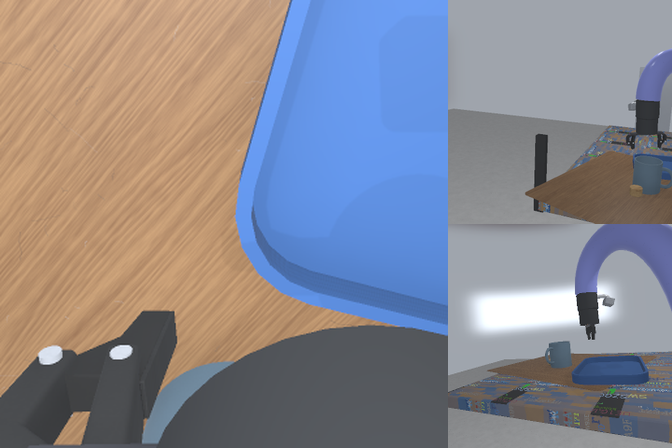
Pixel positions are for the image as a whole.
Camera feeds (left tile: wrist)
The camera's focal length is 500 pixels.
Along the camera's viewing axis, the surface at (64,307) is 237 millimetres out.
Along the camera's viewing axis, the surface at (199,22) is 189 millimetres out.
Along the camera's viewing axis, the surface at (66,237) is 225 millimetres out.
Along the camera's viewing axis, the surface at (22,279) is 234 millimetres out.
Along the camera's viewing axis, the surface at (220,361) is 243 millimetres out.
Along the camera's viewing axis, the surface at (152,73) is 198 millimetres out.
